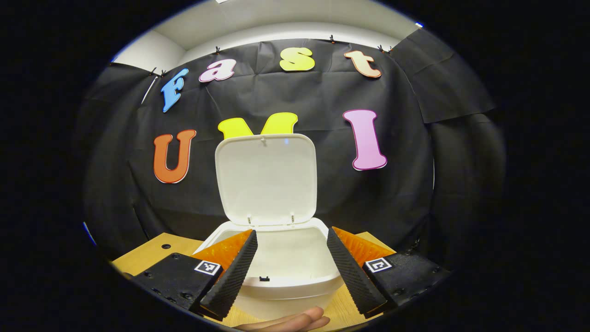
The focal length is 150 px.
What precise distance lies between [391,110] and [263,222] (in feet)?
2.466

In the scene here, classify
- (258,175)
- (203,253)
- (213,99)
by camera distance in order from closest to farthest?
(203,253)
(258,175)
(213,99)

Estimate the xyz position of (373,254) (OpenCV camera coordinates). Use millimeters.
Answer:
(60, 73, 83)

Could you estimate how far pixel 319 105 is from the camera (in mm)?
592

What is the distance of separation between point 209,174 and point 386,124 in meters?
0.814

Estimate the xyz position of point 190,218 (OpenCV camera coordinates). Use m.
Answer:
(-0.445, 0.234, 0.485)

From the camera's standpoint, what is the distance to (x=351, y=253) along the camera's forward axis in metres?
0.090

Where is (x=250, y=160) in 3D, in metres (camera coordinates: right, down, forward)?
(-0.076, -0.020, 0.253)

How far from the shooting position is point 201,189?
0.508 m

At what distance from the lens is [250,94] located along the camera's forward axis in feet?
1.857

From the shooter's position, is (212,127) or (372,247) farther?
(212,127)

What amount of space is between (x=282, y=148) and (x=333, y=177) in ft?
1.197

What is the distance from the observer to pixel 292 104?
58.9 cm

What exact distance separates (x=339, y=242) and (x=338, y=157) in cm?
49.1

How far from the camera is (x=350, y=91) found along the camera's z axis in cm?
59.2

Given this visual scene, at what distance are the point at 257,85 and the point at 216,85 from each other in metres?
0.218

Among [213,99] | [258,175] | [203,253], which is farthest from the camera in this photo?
[213,99]

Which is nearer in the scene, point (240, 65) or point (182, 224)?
point (182, 224)

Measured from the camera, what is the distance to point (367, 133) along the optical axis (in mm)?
555

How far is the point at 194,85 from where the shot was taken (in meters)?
0.525

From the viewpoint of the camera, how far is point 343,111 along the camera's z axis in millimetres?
579

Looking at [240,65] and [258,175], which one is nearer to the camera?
[258,175]

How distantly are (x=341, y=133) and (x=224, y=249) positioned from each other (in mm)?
593
